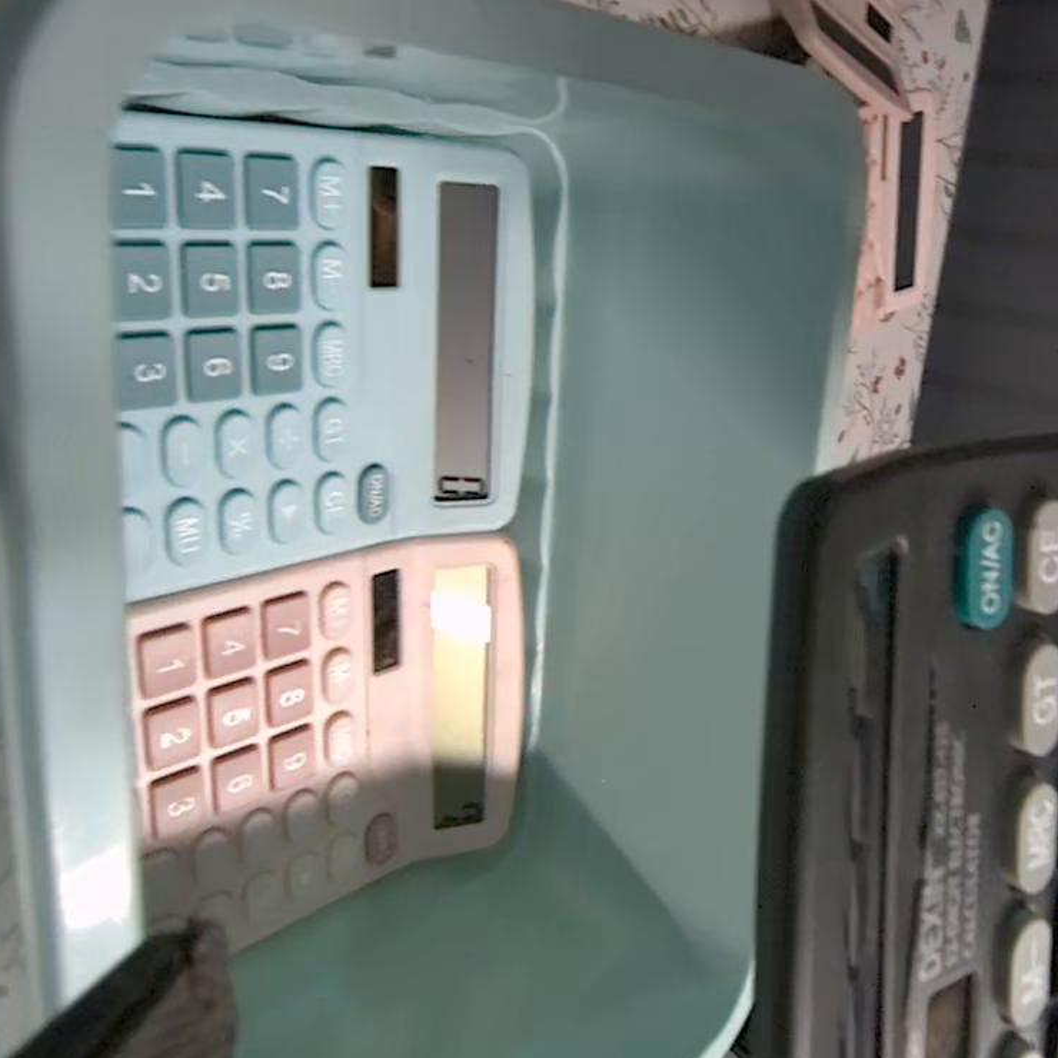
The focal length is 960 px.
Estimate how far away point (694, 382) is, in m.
0.308
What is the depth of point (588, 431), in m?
0.337
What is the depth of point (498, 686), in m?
0.344
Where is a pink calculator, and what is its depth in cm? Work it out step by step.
Pixel: (332, 681)
Opposite edges: (320, 559), (345, 894)
Span in pixels = √((345 − 320)² + (894 − 559)²) = 336 px
True span ≈ 11.4 cm
Distance from the camera = focal length × true span ÷ span in pixels = 960 × 11.4 ÷ 336 = 32.6 cm
